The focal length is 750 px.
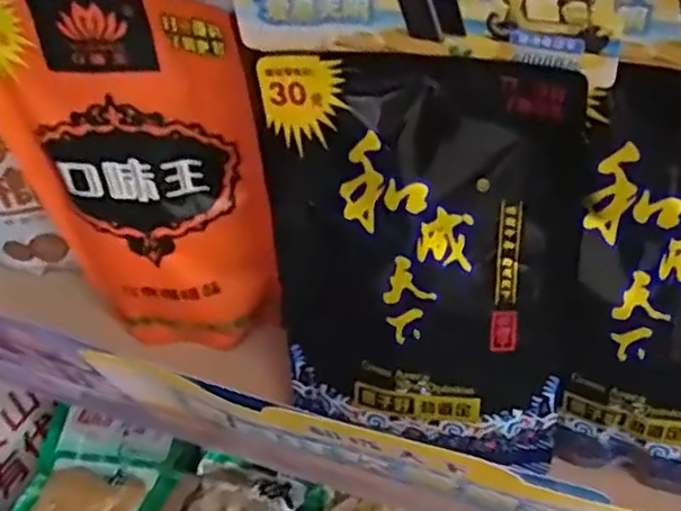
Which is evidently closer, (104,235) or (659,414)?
(659,414)

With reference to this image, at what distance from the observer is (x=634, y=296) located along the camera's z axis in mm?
323

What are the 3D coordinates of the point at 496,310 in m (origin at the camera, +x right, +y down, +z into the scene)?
(0.074, 0.026, 0.349)

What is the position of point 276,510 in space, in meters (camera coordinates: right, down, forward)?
(-0.063, 0.255, 0.745)

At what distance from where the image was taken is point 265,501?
2.465 ft

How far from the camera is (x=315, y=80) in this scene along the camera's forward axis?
0.343m

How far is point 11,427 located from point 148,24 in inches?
24.34

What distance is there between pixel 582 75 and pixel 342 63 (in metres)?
0.102

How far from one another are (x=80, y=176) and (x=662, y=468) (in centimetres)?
33.8

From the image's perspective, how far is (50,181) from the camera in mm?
440

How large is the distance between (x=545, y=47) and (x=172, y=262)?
244 millimetres

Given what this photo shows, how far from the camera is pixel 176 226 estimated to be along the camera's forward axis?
43.1 centimetres

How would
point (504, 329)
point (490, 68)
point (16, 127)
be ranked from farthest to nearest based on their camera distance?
point (16, 127) → point (504, 329) → point (490, 68)

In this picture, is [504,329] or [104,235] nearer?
[504,329]

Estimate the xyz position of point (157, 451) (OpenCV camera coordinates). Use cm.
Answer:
(-19.3, 21.2, 82.4)

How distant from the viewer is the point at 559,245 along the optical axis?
338 mm

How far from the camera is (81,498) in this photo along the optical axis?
2.567 feet

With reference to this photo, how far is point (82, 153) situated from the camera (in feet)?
1.372

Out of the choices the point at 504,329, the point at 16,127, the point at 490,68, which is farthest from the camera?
the point at 16,127

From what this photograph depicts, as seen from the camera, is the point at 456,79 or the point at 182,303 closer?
the point at 456,79

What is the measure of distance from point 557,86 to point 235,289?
239 millimetres

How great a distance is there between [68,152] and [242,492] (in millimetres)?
447

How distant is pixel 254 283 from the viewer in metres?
0.467
